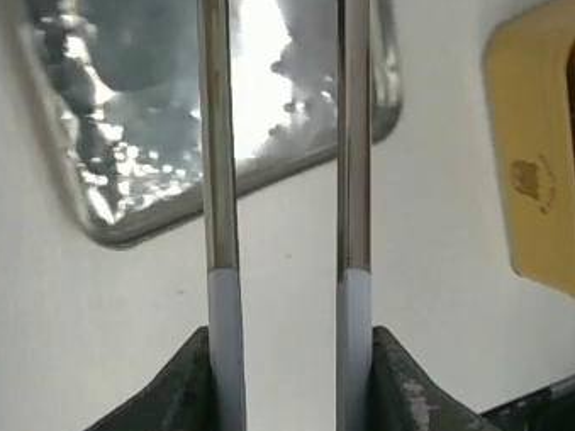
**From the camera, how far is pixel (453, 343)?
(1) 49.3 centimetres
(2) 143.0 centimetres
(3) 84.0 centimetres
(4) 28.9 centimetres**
1

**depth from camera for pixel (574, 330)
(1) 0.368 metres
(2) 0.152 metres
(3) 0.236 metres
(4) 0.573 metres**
4

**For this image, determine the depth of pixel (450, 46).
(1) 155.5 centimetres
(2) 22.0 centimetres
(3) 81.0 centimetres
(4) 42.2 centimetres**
4

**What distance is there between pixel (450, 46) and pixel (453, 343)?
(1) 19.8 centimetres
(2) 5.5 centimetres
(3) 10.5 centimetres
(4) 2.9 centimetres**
1

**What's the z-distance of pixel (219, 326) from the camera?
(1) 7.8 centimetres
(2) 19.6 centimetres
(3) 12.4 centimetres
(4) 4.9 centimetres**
3

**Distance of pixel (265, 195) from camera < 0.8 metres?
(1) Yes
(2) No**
1

